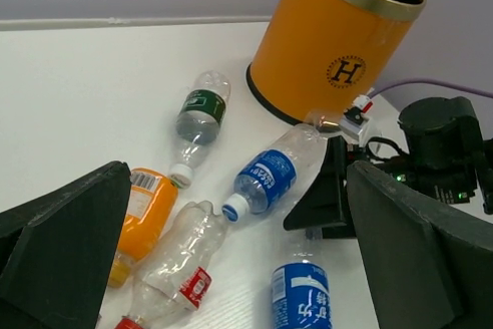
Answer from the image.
If you reflected this image in a mirror held along its bottom edge, would the reflection show the blue-labelled bottle at pixel x=274, y=171 to the left or right of the orange bottle at pixel x=153, y=193?
Answer: right
To line up the gripper with the orange bottle at pixel x=153, y=193, which way, right or left, should the orange bottle at pixel x=153, y=193 be moved in the camera's view?
Answer: right
